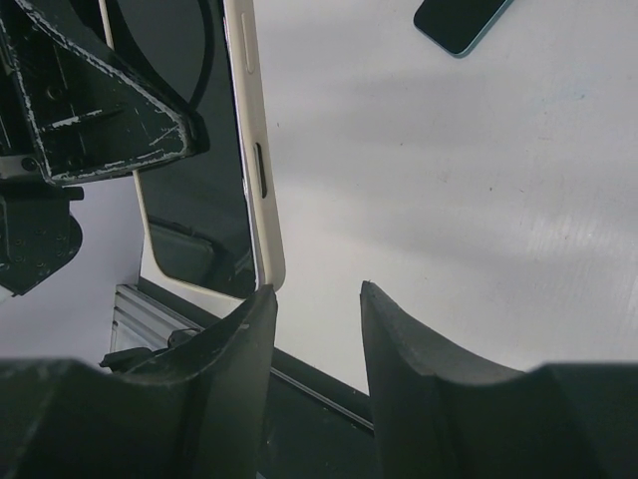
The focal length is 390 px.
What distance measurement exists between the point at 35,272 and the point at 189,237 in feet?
0.586

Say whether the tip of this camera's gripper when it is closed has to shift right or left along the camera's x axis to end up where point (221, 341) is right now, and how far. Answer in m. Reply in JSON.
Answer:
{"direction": "left", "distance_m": 0.021}

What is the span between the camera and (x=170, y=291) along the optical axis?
633mm

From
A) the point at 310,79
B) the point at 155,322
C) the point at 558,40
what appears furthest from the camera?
the point at 155,322

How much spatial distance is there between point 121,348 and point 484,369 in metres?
0.794

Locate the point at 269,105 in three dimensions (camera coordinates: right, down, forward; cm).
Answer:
(-6.4, -17.6, 49.0)

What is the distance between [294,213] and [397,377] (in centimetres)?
39.5

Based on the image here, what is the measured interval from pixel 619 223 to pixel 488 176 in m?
0.098

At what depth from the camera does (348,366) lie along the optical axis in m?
0.414

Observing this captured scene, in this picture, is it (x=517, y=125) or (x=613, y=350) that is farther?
(x=517, y=125)

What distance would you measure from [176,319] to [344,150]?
15.36 inches

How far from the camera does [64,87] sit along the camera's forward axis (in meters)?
0.171

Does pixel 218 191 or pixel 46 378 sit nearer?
pixel 46 378

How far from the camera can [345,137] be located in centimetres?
41.8

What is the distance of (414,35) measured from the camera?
0.369 metres

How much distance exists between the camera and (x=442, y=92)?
35.2cm

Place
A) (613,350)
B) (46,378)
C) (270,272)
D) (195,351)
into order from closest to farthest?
(46,378)
(195,351)
(270,272)
(613,350)

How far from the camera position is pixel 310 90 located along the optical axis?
449 mm

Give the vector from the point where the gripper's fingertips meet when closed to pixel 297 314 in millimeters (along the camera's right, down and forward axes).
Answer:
(-25, 65, 309)

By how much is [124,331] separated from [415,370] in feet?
2.535

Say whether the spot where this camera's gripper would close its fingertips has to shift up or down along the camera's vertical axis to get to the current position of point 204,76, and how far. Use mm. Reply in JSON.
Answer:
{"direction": "up", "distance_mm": 76}

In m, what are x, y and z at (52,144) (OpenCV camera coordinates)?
(-0.118, -0.044, 0.169)

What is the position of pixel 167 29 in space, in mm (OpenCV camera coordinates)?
(-56, -79, 141)

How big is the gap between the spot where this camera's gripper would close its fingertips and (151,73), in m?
0.108

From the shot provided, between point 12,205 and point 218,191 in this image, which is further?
point 12,205

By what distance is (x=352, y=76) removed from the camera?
412 millimetres

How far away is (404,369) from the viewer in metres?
0.072
